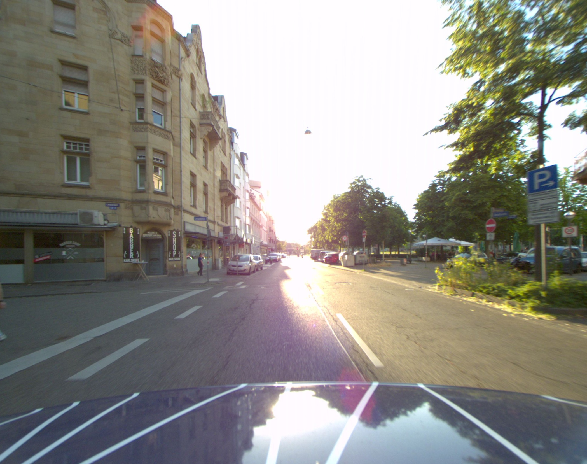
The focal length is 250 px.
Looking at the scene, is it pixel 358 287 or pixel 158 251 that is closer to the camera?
pixel 358 287

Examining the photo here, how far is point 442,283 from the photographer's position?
9902 millimetres

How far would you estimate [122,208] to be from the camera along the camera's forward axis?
14120 mm

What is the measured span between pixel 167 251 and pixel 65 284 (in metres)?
5.17

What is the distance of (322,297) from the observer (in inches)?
362

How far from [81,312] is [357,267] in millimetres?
20892

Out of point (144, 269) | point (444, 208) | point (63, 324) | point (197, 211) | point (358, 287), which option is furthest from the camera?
point (444, 208)

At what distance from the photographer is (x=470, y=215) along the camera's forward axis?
25.8 meters

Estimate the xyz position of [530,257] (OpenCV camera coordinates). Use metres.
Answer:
(6.01, 0.66, 6.50)

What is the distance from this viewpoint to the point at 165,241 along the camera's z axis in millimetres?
16134

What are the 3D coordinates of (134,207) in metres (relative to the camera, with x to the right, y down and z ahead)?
(-9.02, -1.35, 14.47)

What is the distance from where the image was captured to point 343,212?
3248 cm

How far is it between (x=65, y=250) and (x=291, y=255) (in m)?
61.2

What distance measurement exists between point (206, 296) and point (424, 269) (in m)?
19.1

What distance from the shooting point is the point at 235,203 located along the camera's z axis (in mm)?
30374

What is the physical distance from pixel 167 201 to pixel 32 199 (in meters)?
6.01

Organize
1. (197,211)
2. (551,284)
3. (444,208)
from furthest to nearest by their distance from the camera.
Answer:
(444,208)
(197,211)
(551,284)

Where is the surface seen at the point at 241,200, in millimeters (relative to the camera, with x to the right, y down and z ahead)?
(-7479, -4400, 36951)

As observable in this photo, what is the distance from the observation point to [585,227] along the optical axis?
114 feet

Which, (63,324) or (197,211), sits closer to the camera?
(63,324)

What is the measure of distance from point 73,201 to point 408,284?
17.6m

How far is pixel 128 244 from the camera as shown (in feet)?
46.2

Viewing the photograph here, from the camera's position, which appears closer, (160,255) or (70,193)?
(70,193)
